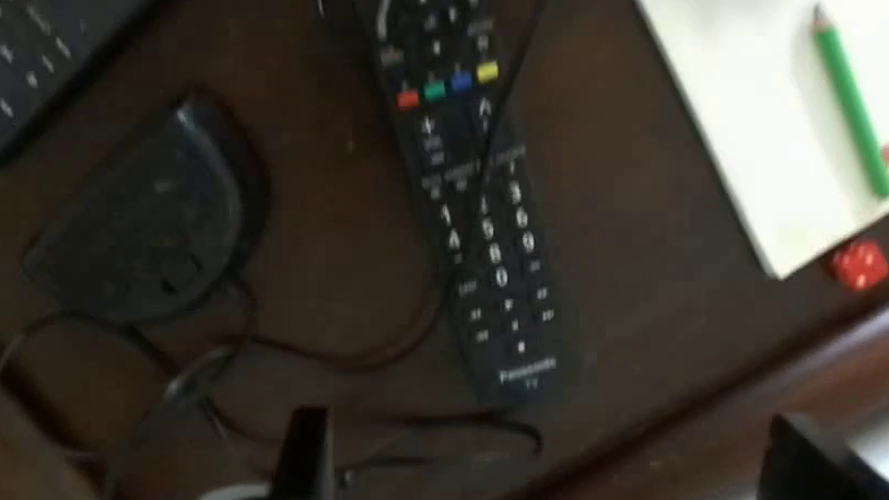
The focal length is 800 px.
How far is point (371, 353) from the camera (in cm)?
37.6
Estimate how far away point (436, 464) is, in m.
0.397
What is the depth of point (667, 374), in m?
0.384
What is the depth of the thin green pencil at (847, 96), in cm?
35.0
